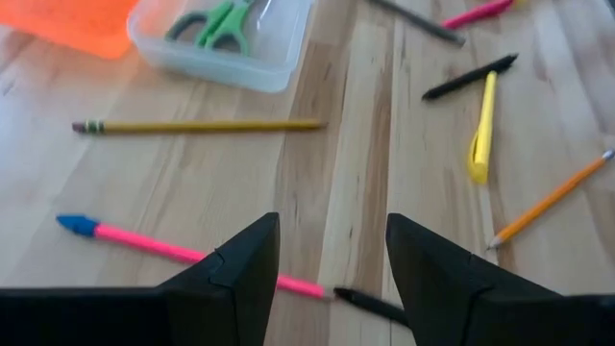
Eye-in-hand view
Prompt: From where the camera stands, is the black pen at (469, 78) or the orange lid at (78, 23) closer?
Response: the orange lid

Prompt: Straight-line distance, the orange pencil at (548, 200) to the yellow pen at (480, 130)?
Response: 3.1 inches

Prompt: Camera distance of the spot at (160, 156)?
Response: 8.9 inches

Prompt: Range to the orange pencil at (548, 200)?
Response: 10.2 inches

Prompt: Am I right that the yellow pen at (480, 130) is closer to the camera than the long yellow pencil at (197, 125), or not?
Response: no

Prompt: Estimate depth: the wooden bench at (356, 144).
Response: 10.2 inches

Prompt: From where this photo was taken, how far away is the spot at (17, 131)?
Response: 8.6 inches

